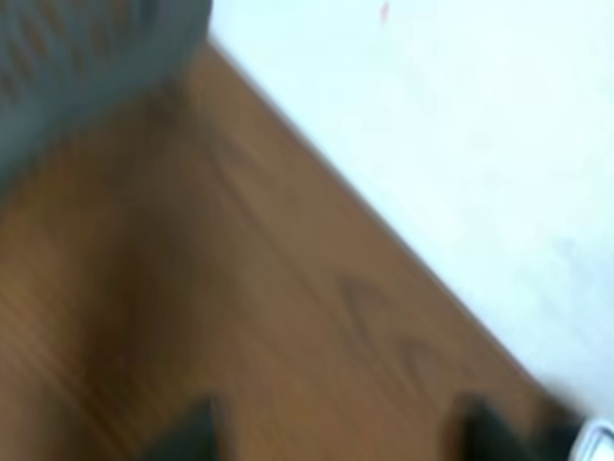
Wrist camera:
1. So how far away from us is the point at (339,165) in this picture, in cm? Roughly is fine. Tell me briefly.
I'd estimate 66 cm.
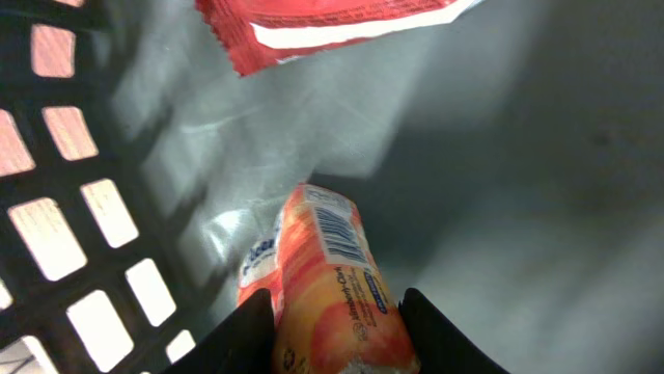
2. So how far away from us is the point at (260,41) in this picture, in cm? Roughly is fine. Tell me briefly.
I'd estimate 12 cm.
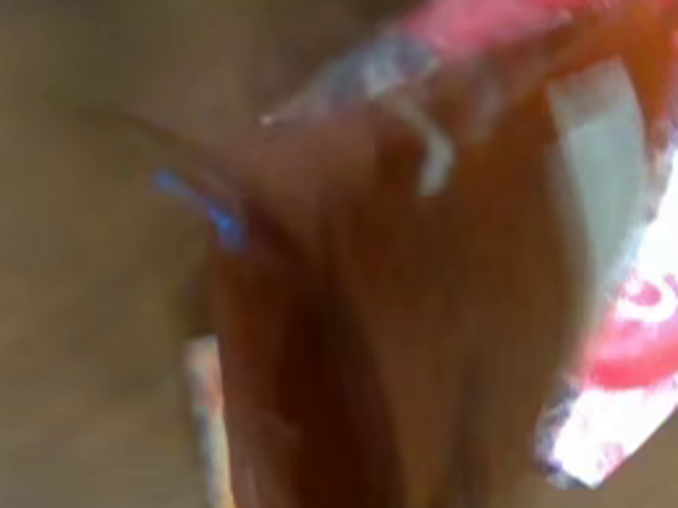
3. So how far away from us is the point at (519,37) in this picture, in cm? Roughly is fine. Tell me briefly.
I'd estimate 24 cm.
